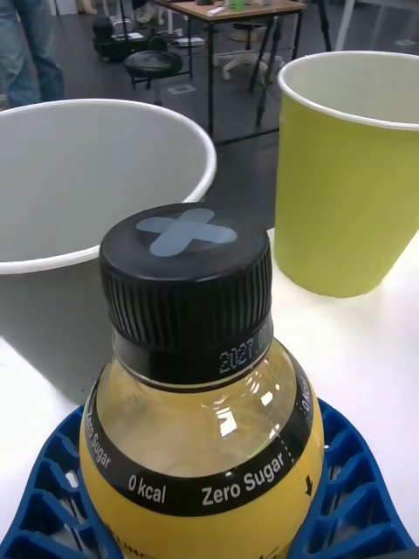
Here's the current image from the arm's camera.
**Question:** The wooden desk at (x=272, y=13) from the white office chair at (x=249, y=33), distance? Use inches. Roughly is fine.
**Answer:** 62

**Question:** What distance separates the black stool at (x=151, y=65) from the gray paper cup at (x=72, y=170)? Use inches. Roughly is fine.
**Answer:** 70

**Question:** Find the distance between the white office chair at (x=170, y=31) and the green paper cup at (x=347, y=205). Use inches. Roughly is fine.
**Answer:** 169

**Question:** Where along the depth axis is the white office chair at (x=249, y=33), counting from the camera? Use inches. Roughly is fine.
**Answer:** 119

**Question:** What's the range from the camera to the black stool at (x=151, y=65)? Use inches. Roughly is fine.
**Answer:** 70

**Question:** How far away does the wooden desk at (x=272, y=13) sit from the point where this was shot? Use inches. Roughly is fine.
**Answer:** 67

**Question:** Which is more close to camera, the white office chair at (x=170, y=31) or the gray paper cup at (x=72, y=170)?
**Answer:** gray paper cup

